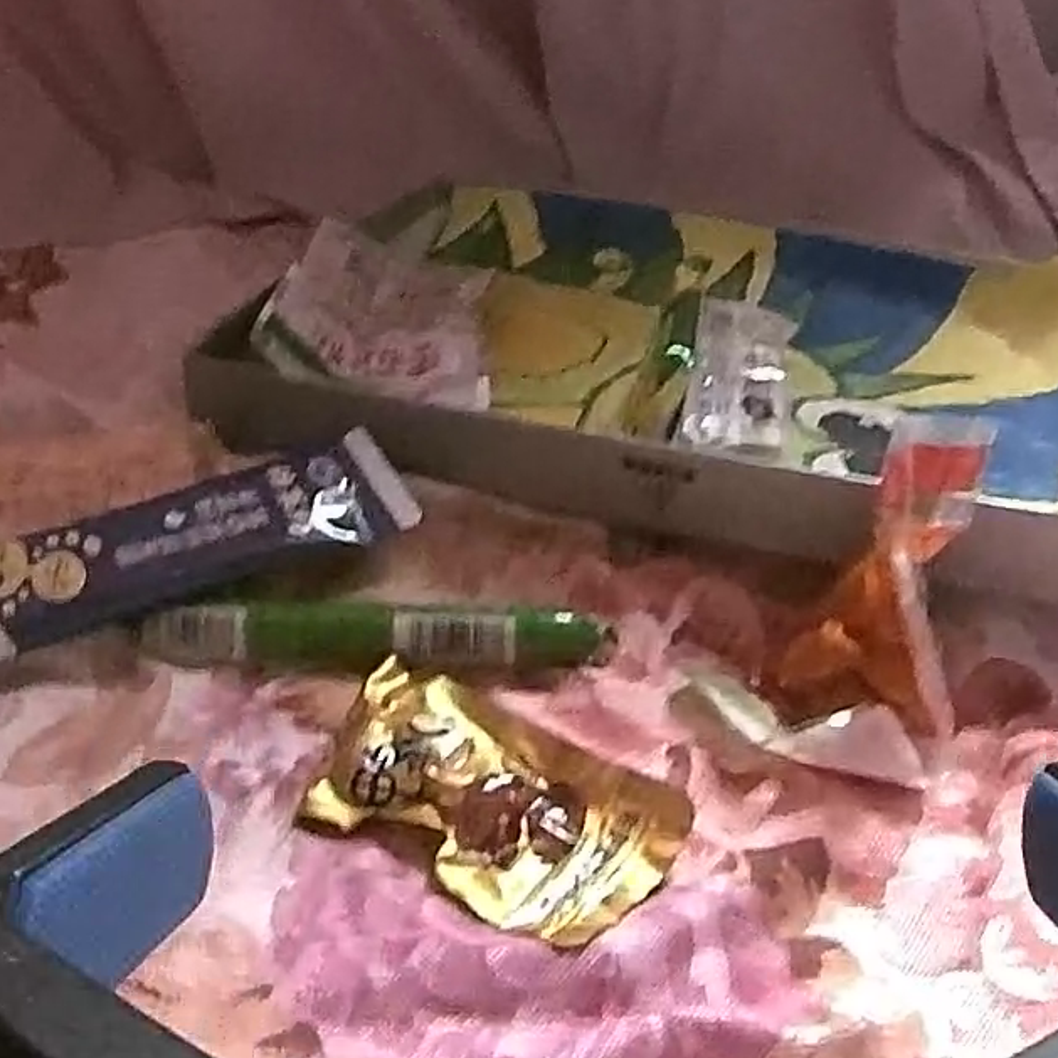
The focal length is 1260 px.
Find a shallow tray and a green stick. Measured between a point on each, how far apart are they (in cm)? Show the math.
Shallow tray: pixel (534, 470), depth ≈ 42.1 cm
Green stick: pixel (401, 633), depth ≈ 36.8 cm
Gap in the image plane ≈ 6.0 cm
Depth gap = 42.1 − 36.8 = 5.3 cm
Total distance = √(gap in the image plane² + depth gap²) = √(6.0² + 5.3²) = 8.0 cm
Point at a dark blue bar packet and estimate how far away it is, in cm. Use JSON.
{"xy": [147, 566], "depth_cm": 36.4}
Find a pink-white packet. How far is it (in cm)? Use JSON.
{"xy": [392, 328], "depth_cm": 51.2}
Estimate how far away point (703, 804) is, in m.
0.335
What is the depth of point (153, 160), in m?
0.675
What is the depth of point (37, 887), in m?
0.093
